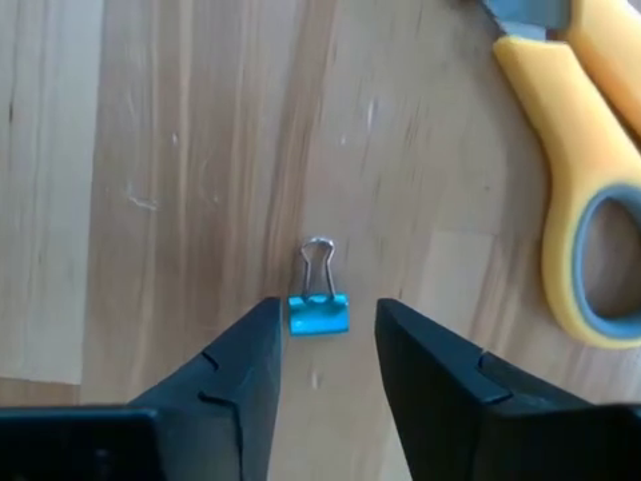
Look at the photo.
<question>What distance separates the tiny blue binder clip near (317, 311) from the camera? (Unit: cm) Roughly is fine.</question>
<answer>11 cm</answer>
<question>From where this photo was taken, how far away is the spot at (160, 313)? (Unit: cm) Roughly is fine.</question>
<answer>11 cm</answer>
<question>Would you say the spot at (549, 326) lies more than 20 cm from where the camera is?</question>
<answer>no</answer>
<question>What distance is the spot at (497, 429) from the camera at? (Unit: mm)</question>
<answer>57 mm</answer>
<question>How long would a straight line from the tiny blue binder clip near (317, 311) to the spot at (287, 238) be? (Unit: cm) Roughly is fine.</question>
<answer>2 cm</answer>
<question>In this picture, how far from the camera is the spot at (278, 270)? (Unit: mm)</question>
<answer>112 mm</answer>
